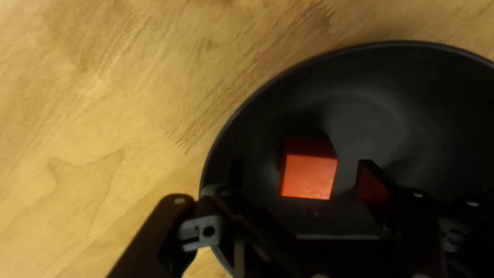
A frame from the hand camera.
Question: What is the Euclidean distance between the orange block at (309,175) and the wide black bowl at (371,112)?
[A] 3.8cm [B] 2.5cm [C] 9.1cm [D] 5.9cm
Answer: D

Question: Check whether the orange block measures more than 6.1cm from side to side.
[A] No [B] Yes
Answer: A

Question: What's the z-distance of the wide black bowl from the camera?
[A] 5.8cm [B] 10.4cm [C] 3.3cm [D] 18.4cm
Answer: D

